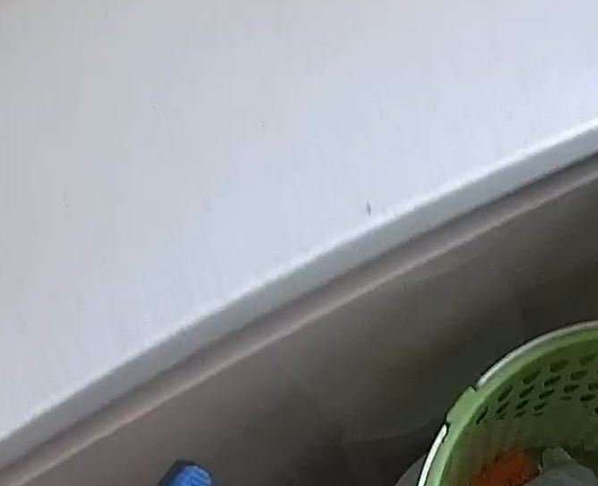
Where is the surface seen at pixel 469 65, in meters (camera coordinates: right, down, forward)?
(0.070, -0.079, 0.225)

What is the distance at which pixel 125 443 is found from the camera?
242mm

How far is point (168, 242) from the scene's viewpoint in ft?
0.668

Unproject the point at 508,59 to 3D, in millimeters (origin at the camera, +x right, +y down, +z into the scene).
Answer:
(88, -84, 223)

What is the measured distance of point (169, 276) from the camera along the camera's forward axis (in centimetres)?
19.5

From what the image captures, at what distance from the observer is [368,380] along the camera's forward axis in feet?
1.051

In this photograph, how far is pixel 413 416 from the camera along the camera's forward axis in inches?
16.85

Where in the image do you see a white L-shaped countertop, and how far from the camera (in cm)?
(283, 36), 26.0 cm

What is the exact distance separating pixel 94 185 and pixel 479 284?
201 millimetres

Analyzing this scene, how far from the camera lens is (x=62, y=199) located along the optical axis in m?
0.232

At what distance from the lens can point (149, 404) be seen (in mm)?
231

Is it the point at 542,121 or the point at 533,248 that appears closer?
the point at 542,121

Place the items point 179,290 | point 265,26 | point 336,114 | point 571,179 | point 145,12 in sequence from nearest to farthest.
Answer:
point 179,290
point 336,114
point 571,179
point 265,26
point 145,12

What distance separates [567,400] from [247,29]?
1.154 ft

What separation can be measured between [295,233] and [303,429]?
0.184 m

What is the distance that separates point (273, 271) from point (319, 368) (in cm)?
10.5

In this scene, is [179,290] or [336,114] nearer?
[179,290]

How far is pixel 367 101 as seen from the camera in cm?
22.2
